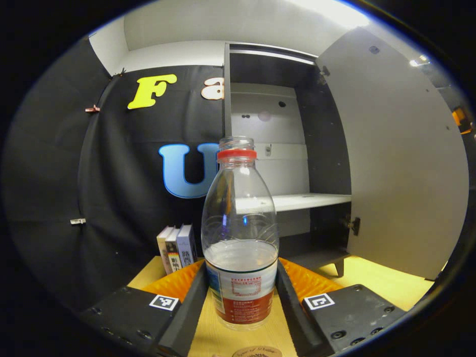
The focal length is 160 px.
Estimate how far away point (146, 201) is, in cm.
70.3
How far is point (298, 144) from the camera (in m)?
0.66
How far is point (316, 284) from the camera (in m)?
0.08
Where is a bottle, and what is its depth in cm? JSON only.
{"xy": [240, 238], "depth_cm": 9.9}
